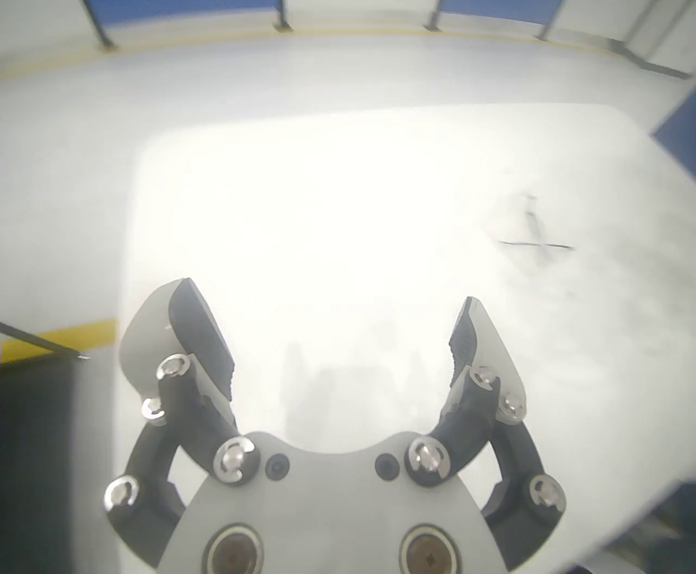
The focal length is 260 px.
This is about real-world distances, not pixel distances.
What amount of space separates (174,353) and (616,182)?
652 millimetres

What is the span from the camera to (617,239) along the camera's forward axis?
0.343 metres

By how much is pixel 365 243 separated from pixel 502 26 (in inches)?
56.26

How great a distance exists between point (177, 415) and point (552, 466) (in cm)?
29.7

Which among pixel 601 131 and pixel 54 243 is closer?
pixel 54 243

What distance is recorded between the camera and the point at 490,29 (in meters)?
0.997

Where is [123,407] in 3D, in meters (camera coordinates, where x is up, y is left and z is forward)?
(-0.104, 0.184, 0.213)

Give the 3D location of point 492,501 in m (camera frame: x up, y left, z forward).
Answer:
(-0.059, -0.043, 0.067)

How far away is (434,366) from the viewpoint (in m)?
0.246

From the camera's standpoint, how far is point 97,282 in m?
0.270

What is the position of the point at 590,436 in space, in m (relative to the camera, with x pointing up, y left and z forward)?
(-0.140, -0.236, 0.223)

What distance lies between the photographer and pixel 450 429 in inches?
2.74

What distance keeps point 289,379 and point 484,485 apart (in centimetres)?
18.4

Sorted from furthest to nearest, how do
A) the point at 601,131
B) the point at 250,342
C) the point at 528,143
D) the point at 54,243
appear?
1. the point at 601,131
2. the point at 528,143
3. the point at 54,243
4. the point at 250,342

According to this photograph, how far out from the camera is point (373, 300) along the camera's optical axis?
27.4 cm

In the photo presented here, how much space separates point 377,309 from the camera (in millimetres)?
270

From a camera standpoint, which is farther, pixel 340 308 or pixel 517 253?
pixel 517 253

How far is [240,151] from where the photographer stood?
370mm

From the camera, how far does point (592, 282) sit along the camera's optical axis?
0.306 meters

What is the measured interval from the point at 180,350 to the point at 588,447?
0.337m

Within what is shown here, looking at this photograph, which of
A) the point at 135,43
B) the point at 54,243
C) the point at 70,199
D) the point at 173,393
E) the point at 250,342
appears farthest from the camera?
the point at 135,43

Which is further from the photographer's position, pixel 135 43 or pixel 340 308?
pixel 135 43

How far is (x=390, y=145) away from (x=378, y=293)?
257mm
